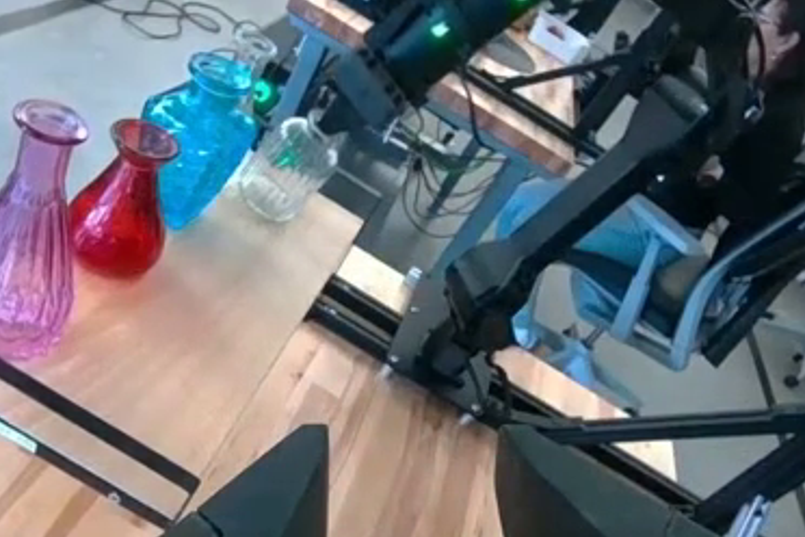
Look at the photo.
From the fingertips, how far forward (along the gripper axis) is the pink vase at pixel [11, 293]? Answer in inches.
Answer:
~10.9 inches
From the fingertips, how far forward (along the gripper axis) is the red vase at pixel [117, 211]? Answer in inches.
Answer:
~14.6 inches
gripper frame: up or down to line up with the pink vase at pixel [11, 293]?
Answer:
down
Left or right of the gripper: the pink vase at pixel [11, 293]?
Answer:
left
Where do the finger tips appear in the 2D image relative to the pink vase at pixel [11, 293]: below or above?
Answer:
below
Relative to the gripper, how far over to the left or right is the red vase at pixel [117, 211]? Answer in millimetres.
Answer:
left: 173 millimetres
